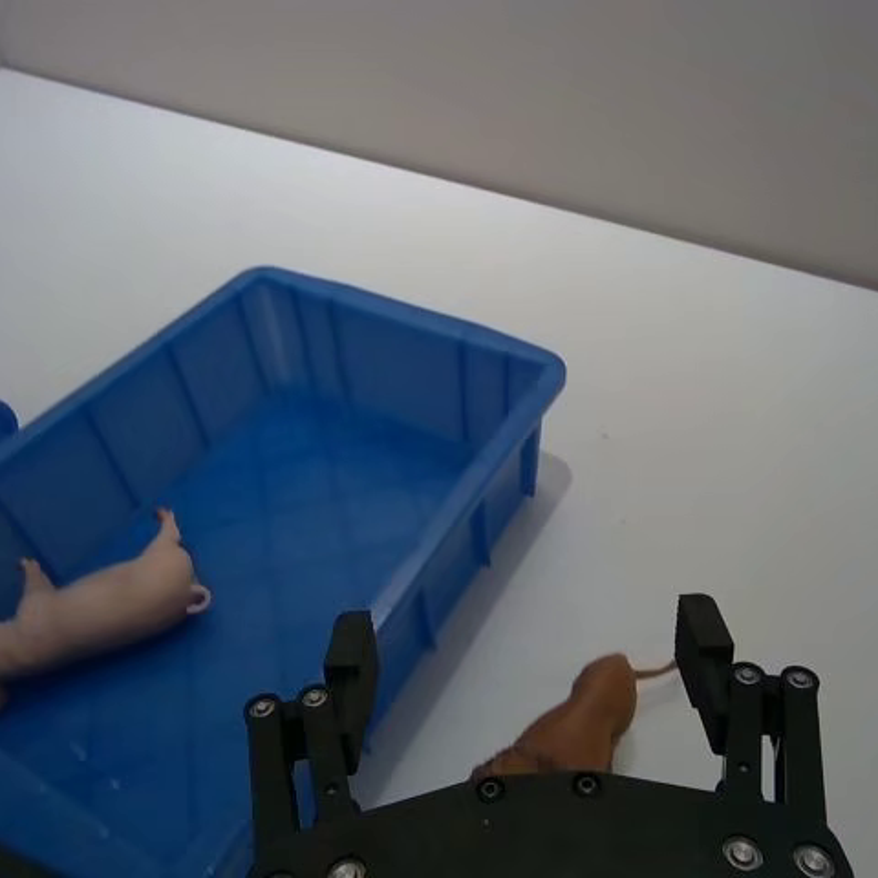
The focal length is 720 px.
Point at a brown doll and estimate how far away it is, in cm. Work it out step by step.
Position in the image: (586, 719)
Endpoints: (559, 704), (611, 760)
Size in the image = √((611 - 559)² + (760 - 704)²) = 76 px
Physical size ≈ 2.4 cm
Depth = focal length × physical size / size in the image = 720 × 2.4 / 76 = 22.7 cm
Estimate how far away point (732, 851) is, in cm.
10.1
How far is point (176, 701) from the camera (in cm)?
27.3
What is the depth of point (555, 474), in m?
0.363
